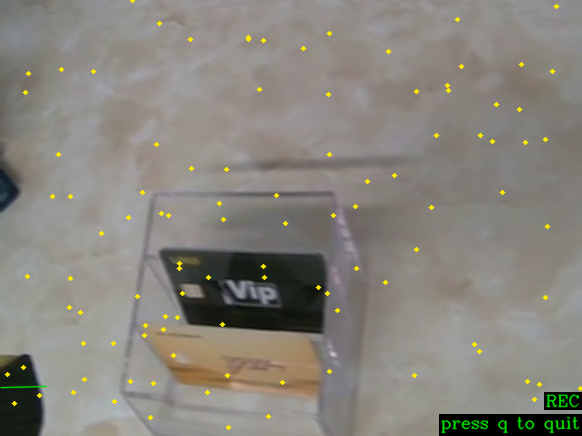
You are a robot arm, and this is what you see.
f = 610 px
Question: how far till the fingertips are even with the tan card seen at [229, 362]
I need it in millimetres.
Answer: 155 millimetres

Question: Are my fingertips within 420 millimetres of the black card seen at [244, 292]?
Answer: yes

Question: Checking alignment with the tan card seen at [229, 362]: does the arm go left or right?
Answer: left

